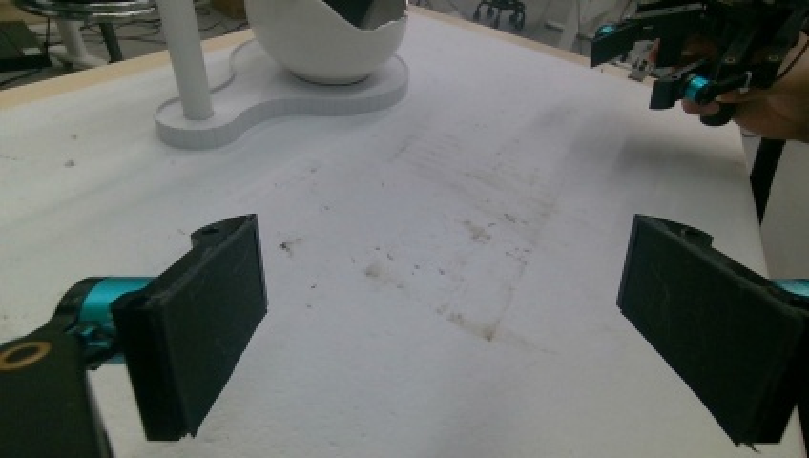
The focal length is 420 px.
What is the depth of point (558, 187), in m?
0.317
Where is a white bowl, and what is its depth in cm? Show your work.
Position in the image: (327, 39)
Endpoints: (260, 41), (399, 41)
Size in the image = 399 − 260 = 139 px
Real size ≈ 11.3 cm
Depth = focal length × real size / size in the image = 420 × 11.3 / 139 = 34.1 cm
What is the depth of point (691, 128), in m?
0.442
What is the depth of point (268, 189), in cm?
26.6
